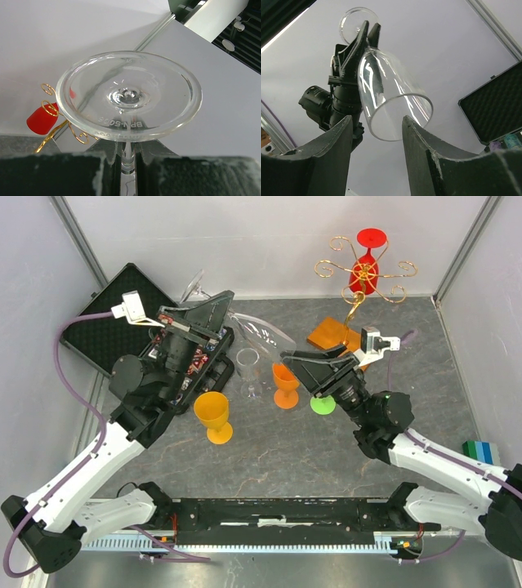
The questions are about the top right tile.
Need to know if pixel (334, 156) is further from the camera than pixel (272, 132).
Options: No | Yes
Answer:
No
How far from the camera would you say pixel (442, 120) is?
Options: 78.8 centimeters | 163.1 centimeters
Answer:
78.8 centimeters
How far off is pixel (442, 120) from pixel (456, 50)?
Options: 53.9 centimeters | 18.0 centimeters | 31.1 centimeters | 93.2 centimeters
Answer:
31.1 centimeters
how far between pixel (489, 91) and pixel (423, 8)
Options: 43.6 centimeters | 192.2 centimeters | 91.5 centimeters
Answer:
43.6 centimeters
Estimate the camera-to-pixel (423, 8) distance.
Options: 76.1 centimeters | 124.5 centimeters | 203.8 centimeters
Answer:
76.1 centimeters
